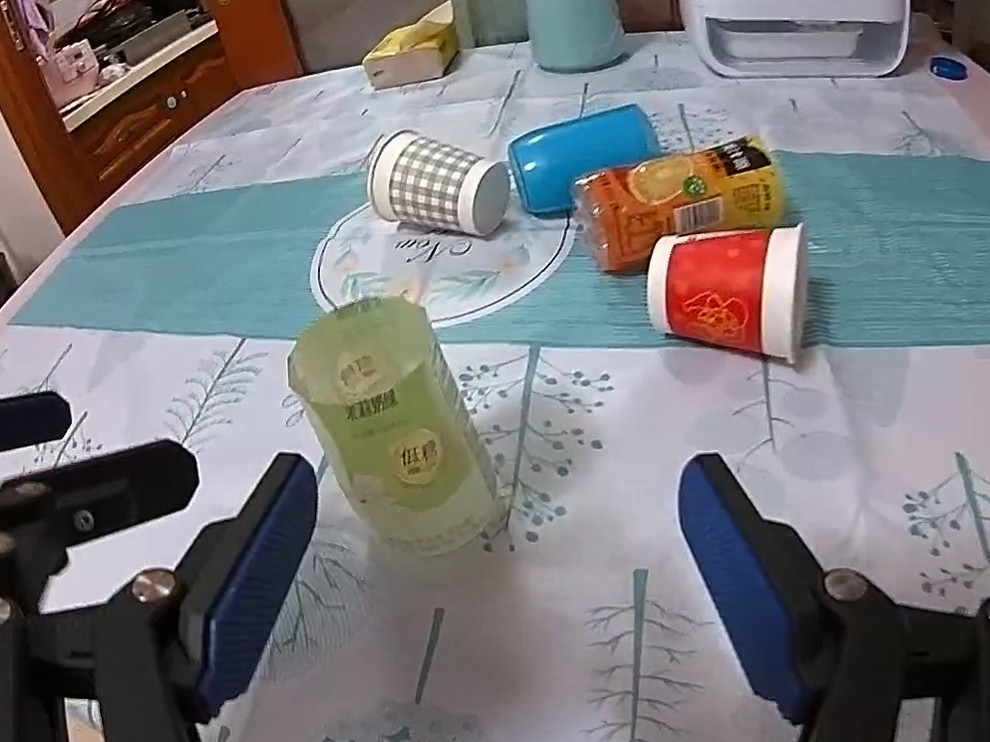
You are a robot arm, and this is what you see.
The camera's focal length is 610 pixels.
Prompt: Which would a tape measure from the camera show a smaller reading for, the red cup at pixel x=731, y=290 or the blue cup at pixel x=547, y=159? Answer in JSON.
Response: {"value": "the red cup"}

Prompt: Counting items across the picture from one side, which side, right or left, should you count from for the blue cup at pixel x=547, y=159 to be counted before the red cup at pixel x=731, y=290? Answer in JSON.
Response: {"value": "left"}

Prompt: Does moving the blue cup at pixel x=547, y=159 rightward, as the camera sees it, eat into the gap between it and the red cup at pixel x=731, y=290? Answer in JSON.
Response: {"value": "yes"}

